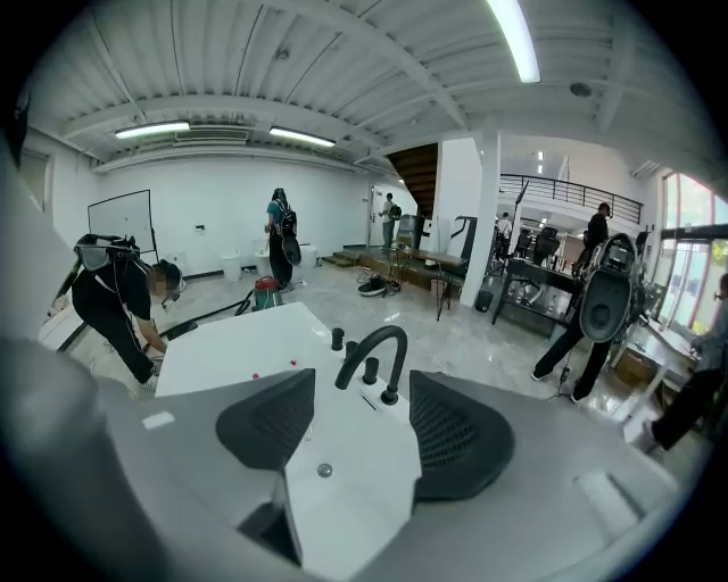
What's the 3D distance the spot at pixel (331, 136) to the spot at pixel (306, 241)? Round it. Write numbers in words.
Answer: Two hundred sixty-three centimetres.
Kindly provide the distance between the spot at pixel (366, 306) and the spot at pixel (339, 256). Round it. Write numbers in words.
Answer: Two hundred eighty-five centimetres.
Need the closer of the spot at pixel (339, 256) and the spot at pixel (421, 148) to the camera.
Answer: The spot at pixel (421, 148).
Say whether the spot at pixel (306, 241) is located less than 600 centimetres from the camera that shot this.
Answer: Yes.
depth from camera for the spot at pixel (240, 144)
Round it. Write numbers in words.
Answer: Two hundred forty-nine centimetres.
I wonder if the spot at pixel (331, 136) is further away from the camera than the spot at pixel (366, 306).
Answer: Yes.
